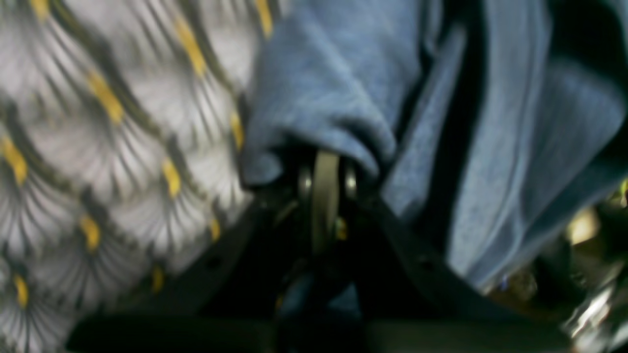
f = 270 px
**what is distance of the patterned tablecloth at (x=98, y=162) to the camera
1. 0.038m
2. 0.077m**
2

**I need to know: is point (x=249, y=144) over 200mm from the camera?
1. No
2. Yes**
1

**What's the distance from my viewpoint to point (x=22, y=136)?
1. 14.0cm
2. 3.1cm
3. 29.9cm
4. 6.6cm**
4

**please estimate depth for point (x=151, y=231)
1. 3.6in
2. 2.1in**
1

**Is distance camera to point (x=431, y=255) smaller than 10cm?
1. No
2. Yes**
2

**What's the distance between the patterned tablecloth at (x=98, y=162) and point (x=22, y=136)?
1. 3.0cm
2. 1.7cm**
2

